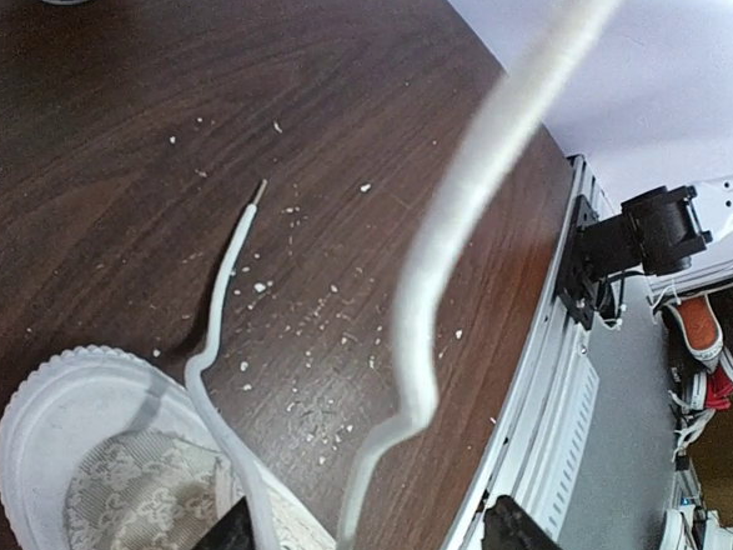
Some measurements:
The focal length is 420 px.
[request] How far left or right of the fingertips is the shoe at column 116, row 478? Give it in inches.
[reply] 3.2 left
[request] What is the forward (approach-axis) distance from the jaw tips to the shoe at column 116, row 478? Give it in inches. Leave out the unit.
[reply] 0.4
